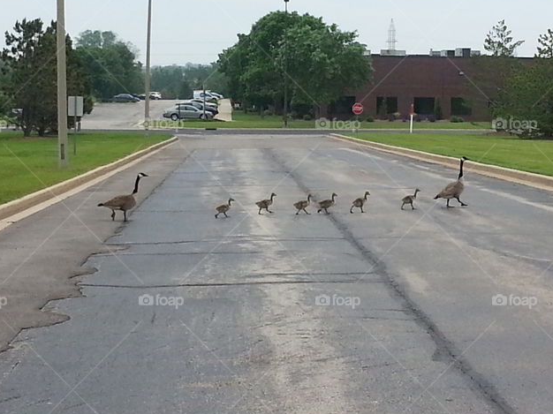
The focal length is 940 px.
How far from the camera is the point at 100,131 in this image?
2684 inches

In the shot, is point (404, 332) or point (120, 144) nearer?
point (404, 332)

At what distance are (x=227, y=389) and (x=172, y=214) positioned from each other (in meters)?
11.5

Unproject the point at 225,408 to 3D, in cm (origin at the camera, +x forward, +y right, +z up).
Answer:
(625, -33, -133)

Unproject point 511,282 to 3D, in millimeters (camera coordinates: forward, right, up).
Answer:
(10675, 2685, -861)

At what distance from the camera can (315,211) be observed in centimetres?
1821

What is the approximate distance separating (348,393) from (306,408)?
17.3 inches

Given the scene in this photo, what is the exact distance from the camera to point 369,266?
38.7 feet

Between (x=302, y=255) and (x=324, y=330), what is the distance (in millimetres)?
4364

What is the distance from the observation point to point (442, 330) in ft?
27.4

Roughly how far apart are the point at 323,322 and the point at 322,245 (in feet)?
16.4

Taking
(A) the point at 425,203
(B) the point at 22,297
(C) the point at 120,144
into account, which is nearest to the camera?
(B) the point at 22,297

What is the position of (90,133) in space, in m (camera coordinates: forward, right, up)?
(64.23, -12.59, 4.98)

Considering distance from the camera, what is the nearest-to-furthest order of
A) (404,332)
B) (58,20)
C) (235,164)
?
(404,332), (58,20), (235,164)

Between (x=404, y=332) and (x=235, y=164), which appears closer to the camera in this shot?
(x=404, y=332)

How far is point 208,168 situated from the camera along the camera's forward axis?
3202cm

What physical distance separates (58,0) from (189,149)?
18.4 m

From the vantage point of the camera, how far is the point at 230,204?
732 inches

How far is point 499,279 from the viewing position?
1084 centimetres

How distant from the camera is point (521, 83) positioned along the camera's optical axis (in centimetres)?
6133

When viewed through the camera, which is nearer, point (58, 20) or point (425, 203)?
point (425, 203)

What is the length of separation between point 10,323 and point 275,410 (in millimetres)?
3623

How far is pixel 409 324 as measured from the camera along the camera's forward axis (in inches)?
339
